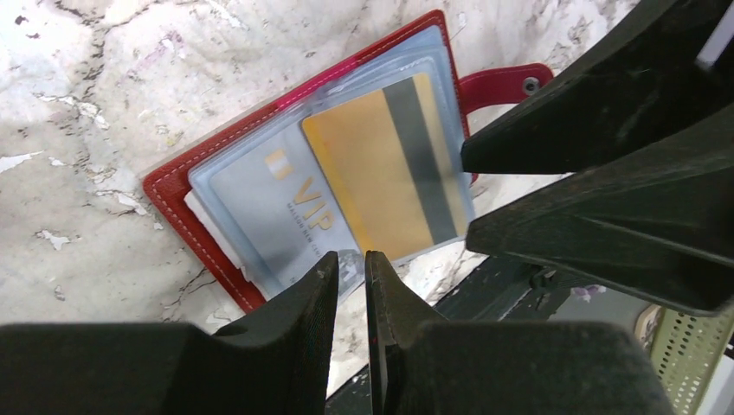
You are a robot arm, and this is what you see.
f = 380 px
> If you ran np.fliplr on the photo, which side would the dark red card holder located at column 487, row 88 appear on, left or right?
Left.
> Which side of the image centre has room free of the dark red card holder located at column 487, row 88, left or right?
Left.
